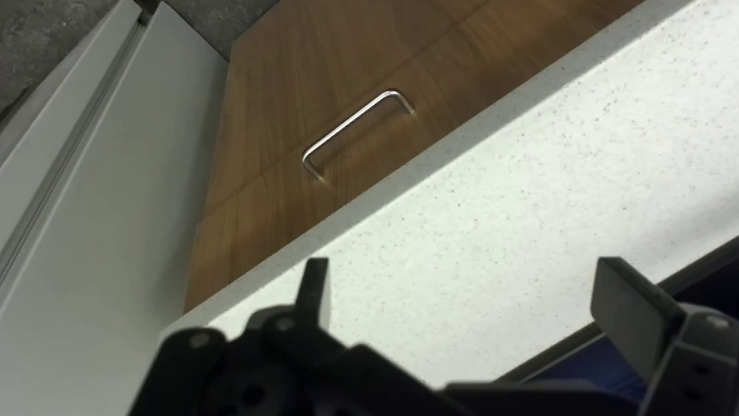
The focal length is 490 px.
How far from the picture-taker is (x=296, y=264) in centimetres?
36.9

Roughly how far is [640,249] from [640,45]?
18.8cm

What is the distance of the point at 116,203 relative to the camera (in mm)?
598

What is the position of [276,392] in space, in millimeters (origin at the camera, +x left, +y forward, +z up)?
(22, 116, -44)

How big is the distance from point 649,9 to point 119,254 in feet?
1.80

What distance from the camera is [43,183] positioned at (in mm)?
545

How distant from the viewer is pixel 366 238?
1.171ft

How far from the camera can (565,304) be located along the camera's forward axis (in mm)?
441

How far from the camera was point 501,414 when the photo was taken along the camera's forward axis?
8.8 centimetres

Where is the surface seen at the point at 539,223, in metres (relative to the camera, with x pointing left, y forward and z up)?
(-0.128, 0.371, -0.012)

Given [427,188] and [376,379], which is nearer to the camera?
[376,379]

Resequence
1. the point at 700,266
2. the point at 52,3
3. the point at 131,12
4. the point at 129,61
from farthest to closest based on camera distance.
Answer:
the point at 52,3 > the point at 131,12 > the point at 129,61 > the point at 700,266

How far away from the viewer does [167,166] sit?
2.370 ft

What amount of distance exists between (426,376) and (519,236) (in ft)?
0.62

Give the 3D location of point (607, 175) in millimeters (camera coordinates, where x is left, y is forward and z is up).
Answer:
(-169, 350, 23)

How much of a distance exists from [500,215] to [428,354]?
17.0 cm

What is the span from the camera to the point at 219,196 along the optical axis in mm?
595

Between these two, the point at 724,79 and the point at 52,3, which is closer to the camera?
the point at 724,79

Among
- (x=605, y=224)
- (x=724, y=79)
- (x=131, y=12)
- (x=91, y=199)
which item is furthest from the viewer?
(x=131, y=12)

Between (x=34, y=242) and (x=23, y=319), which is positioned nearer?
(x=23, y=319)

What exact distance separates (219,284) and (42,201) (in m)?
0.24

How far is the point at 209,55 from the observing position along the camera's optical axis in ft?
3.59
